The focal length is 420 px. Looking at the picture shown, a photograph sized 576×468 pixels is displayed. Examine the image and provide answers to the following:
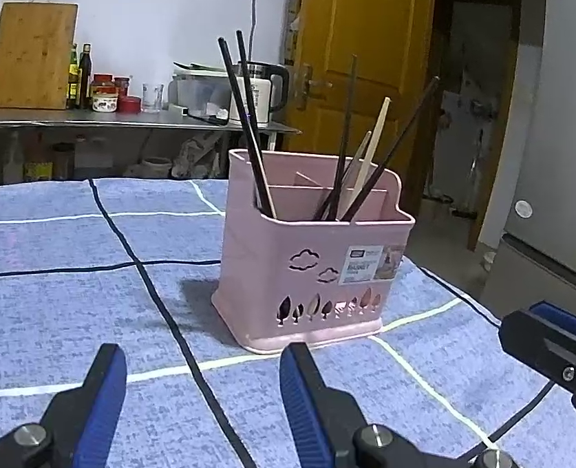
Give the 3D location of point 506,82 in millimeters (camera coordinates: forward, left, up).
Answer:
(2659, -1644, 1078)

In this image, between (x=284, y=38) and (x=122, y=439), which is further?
(x=284, y=38)

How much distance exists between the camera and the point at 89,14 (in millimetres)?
1389

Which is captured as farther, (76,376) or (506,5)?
(506,5)

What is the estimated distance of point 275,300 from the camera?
31.4cm

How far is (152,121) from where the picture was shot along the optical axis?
4.352 ft

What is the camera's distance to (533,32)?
237.9 cm

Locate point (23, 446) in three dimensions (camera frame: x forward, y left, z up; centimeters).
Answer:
(6.1, 4.8, -4.1)

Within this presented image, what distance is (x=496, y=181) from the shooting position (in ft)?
9.411

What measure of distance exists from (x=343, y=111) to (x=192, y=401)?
1.701 metres

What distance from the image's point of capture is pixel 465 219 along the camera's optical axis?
381.0 cm

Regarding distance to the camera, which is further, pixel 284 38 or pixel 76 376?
pixel 284 38

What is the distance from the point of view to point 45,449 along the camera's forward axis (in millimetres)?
63

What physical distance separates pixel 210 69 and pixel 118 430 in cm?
158.3

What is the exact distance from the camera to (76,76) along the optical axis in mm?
1415

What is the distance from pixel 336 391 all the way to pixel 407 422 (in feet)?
0.706

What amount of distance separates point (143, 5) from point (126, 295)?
1.580 metres

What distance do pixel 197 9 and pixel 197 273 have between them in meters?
1.602

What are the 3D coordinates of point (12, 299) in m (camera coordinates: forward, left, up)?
(0.302, 0.231, -0.056)

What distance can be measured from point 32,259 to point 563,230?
1217mm

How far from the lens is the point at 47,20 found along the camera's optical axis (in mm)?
1272

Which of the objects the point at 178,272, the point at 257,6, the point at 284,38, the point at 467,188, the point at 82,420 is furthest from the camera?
the point at 467,188

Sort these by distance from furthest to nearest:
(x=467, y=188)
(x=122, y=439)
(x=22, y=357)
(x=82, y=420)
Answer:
(x=467, y=188) > (x=22, y=357) > (x=122, y=439) > (x=82, y=420)
